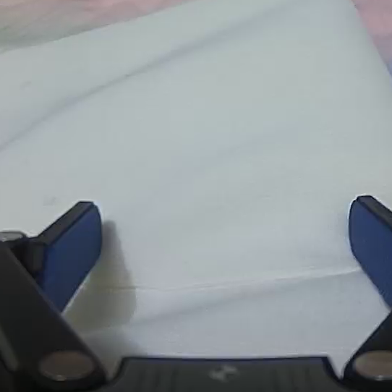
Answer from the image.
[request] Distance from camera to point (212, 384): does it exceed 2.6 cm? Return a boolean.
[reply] True
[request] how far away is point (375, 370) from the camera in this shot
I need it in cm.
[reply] Roughly 6.0 cm.
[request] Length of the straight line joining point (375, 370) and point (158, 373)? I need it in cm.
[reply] Roughly 2.5 cm.
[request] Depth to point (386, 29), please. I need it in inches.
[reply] Roughly 11.2 in.
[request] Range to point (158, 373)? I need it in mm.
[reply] Roughly 61 mm.
